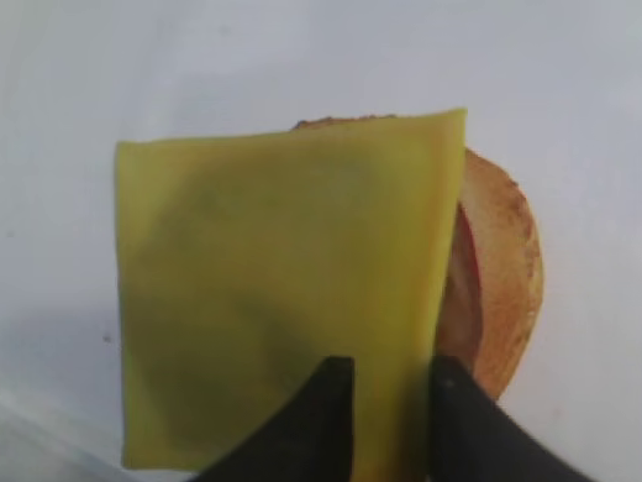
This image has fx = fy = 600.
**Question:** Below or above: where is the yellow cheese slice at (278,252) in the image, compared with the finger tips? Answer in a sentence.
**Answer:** The yellow cheese slice at (278,252) appears above the finger tips in the image.

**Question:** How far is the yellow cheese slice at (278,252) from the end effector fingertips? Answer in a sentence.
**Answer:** The separation between the fingertips and the yellow cheese slice at (278,252) measures 4.1 cm.

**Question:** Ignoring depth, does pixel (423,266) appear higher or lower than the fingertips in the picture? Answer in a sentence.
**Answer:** In the picture, pixel (423,266) appears higher than the fingertips.

